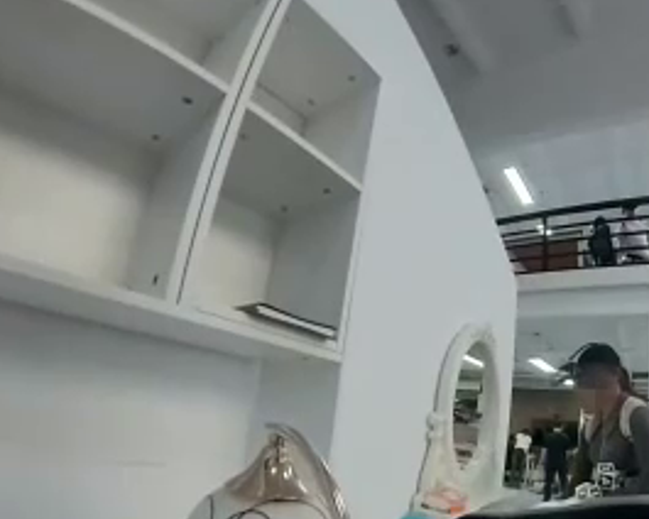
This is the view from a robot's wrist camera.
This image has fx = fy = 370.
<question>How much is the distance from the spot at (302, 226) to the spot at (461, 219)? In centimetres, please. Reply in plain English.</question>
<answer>About 111.3 cm, straight-line.</answer>
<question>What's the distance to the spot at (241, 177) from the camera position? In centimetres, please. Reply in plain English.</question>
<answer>72.5 cm.</answer>
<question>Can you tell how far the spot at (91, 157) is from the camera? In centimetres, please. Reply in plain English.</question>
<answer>It's about 61.1 cm away.</answer>
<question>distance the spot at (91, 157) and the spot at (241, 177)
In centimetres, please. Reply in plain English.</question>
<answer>It's about 26.4 cm.</answer>
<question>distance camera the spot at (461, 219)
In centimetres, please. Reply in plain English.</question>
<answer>167.0 cm, roughly.</answer>
